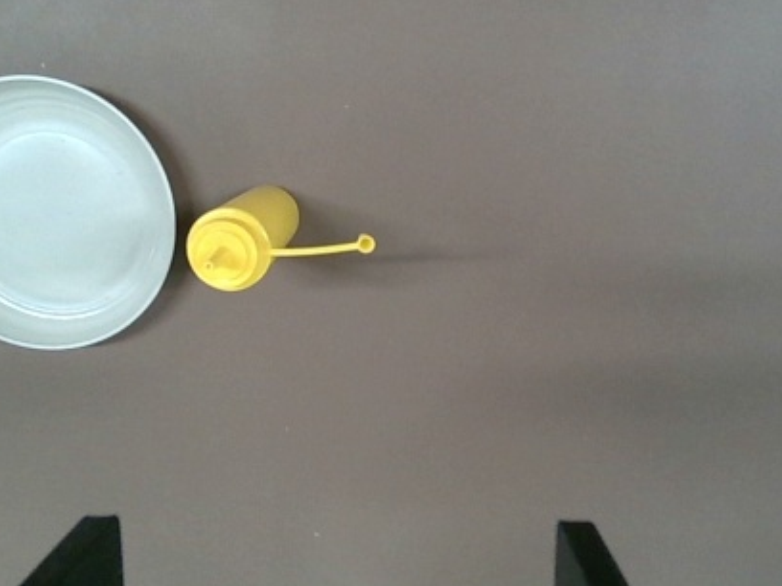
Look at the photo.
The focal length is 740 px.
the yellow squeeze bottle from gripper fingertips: 26.1 cm
